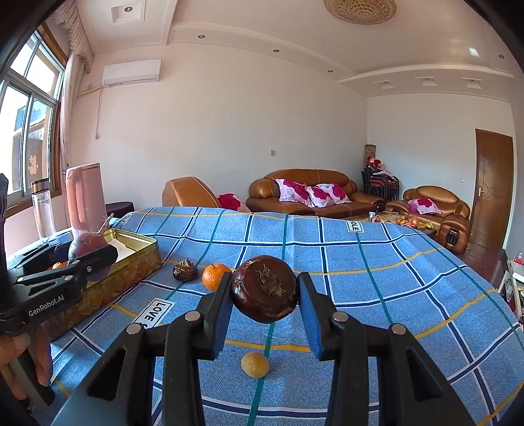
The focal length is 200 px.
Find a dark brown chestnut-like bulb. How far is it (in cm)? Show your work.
Position in the image: (264, 290)
Opposite edges: (248, 259), (280, 318)
Apparent size = √((280 - 248)² + (318 - 259)²) = 67 px
Physical size ≈ 3.7 cm
Depth = focal length × physical size / apparent size = 200 × 3.7 / 67 = 11.0 cm
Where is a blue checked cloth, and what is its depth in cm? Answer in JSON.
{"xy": [386, 274], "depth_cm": 28.5}
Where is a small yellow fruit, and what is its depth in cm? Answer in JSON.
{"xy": [255, 364], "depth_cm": 14.7}
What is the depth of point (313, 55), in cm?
230.4
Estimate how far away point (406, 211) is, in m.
2.51
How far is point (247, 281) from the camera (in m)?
0.10
